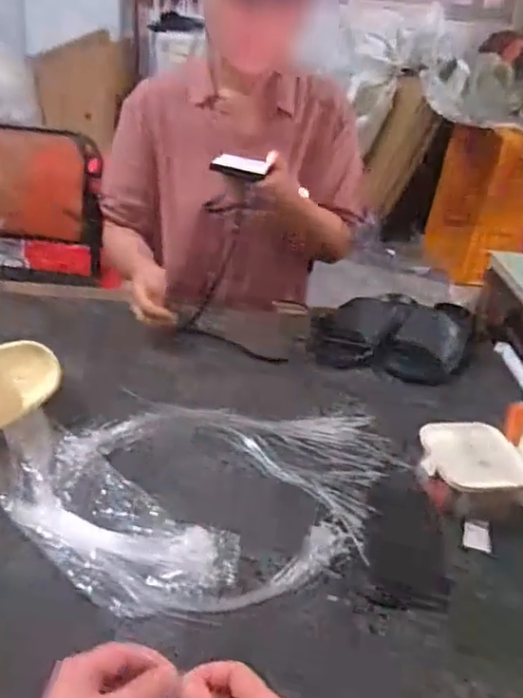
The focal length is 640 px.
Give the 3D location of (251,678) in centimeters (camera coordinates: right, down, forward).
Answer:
(-0.8, 24.4, 46.6)

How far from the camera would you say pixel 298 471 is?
793 mm

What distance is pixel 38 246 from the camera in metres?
2.317

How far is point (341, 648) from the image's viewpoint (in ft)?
1.953

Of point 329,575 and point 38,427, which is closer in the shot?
point 329,575

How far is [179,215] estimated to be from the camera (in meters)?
1.141

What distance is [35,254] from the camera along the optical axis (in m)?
2.323

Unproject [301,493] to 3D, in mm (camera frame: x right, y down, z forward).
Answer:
(46, 172, 757)

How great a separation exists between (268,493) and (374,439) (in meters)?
0.178

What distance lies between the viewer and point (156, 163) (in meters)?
1.118

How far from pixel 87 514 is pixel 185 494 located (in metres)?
0.117

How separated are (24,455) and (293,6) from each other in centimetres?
78.3

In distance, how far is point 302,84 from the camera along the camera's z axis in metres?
1.119

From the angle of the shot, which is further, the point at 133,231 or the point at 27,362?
the point at 133,231

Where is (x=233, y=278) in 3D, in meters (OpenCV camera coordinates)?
(-0.054, -0.128, 1.167)

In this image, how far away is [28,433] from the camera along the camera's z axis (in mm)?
748

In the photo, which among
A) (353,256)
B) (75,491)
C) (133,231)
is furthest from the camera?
(353,256)

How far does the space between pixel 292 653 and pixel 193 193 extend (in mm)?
797

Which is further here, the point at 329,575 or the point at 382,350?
the point at 382,350

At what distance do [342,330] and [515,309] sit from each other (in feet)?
1.011

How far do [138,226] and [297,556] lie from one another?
27.39 inches

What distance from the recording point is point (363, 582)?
65.6 cm

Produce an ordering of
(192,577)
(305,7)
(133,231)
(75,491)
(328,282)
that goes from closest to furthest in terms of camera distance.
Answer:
(192,577) < (75,491) < (305,7) < (133,231) < (328,282)
